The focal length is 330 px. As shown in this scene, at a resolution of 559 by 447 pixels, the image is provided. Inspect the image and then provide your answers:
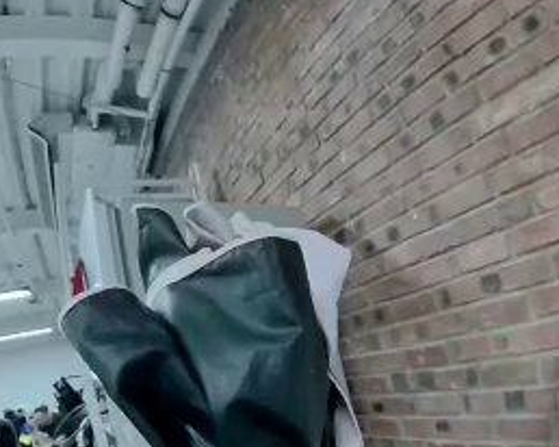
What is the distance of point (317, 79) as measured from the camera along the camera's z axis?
3.212ft

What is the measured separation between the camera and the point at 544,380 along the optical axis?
17.83 inches

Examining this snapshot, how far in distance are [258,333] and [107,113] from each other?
2001mm

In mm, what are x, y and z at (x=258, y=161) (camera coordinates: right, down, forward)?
(-74, -226, 1229)

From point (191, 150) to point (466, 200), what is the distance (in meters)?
1.430

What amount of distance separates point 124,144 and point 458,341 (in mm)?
2008

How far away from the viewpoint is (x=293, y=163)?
1.063m

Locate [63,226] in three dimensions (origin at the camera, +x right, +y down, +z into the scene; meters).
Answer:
(-0.761, -0.025, 1.058)

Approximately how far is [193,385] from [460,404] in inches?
28.55

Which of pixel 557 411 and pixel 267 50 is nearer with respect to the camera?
pixel 557 411

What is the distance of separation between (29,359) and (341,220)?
355.4 cm

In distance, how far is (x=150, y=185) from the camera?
135.0 cm

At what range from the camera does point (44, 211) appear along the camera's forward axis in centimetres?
234.7

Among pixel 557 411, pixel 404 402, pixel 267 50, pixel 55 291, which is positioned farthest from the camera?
pixel 55 291

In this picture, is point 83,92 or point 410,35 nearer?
point 410,35

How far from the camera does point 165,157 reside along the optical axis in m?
2.104

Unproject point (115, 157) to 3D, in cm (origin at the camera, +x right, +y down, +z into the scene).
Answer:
(-101.5, -45.5, 199.8)

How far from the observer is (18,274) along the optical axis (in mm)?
2987

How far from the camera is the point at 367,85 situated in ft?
2.726

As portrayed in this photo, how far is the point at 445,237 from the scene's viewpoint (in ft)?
2.145

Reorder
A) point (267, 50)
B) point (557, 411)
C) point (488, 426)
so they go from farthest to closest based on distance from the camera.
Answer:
1. point (267, 50)
2. point (488, 426)
3. point (557, 411)

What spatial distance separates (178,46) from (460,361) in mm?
1574

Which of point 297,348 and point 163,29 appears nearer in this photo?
point 297,348
